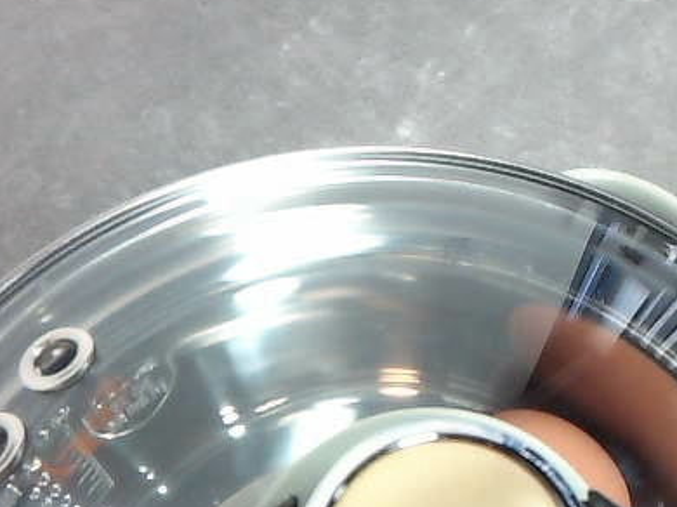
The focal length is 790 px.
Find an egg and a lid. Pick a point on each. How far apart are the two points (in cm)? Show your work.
Egg: at (566, 440), depth ≈ 19.8 cm
Lid: at (105, 422), depth ≈ 18.6 cm
Gap in the image plane ≈ 11.1 cm
Depth gap = 19.8 - 18.6 = 1.2 cm
Straight-line distance = √(gap in the image plane² + depth gap²) = √(11.1² + 1.2²) = 11.2 cm
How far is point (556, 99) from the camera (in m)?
0.422
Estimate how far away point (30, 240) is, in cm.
34.7
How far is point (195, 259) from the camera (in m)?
0.191
